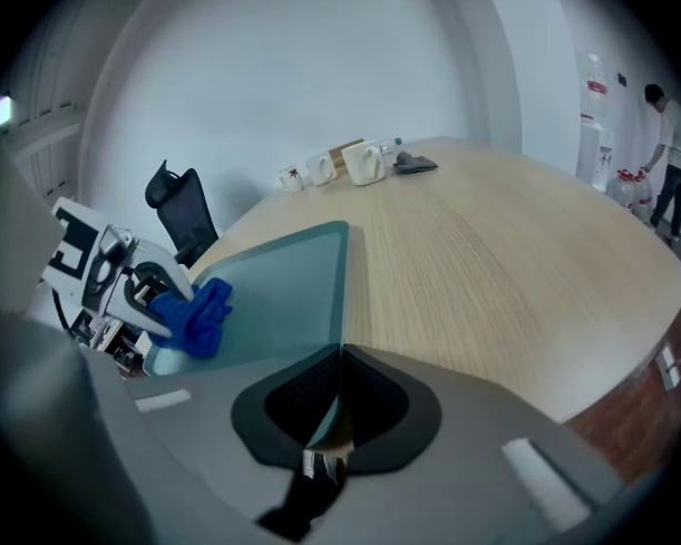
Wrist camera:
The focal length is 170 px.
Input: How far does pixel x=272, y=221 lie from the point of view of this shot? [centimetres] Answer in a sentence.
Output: In camera coordinates, pixel x=272, y=221 has a depth of 40.5 centimetres.
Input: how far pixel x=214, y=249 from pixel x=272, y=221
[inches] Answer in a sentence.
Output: The distance of pixel x=214, y=249 from pixel x=272, y=221 is about 9.4 inches.
